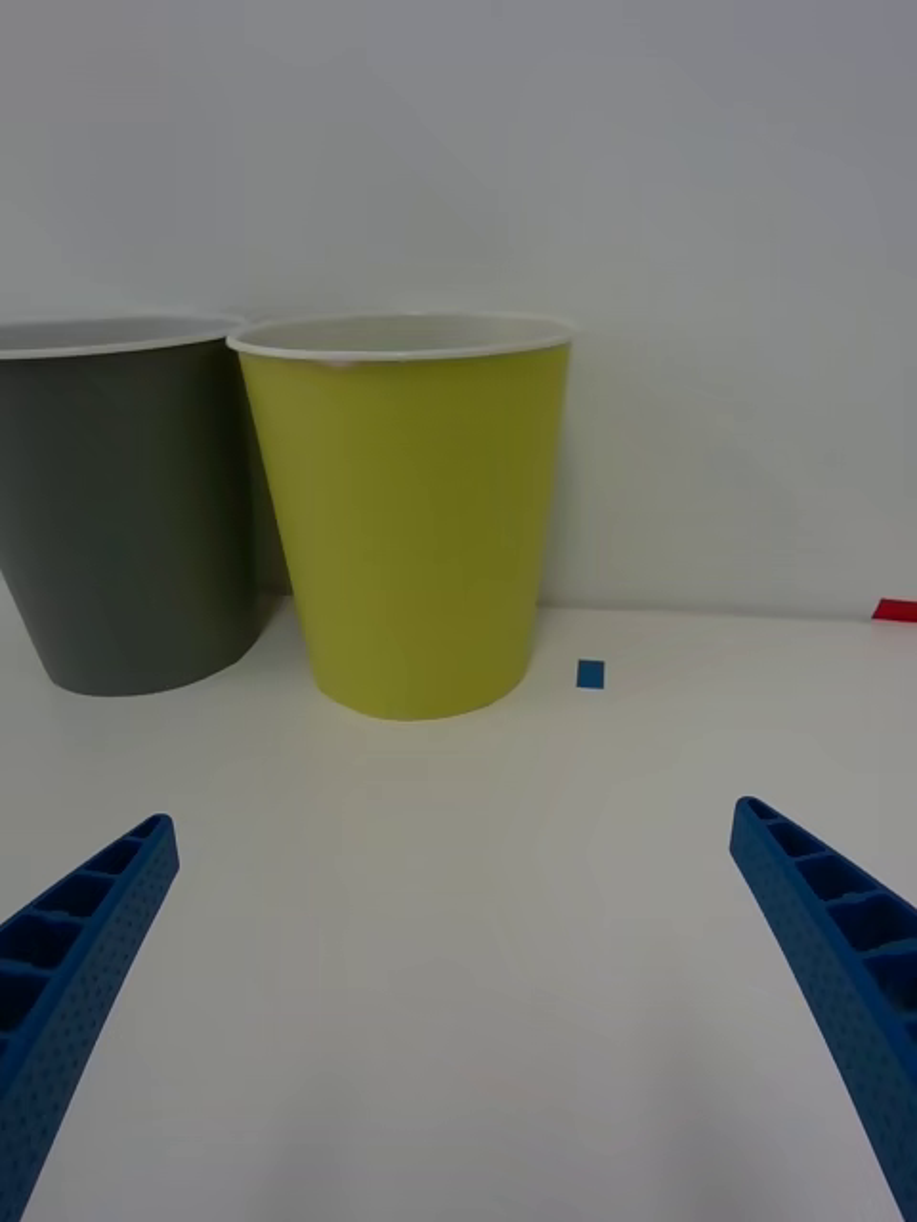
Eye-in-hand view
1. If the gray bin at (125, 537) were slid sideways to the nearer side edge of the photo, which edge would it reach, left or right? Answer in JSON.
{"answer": "left"}
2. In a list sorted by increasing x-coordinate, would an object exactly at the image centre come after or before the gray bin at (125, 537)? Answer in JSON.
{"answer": "after"}
